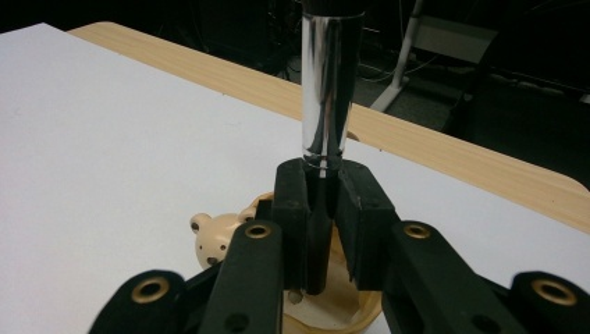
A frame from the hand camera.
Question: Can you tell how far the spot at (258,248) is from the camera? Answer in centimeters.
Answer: ~6.4 cm

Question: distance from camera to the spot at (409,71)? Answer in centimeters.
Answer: ~172.3 cm

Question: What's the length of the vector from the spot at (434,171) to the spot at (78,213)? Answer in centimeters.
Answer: ~30.7 cm

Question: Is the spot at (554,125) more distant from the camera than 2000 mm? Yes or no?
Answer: no

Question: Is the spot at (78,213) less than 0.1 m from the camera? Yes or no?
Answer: no

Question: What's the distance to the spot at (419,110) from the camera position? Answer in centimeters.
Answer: ~150.6 cm

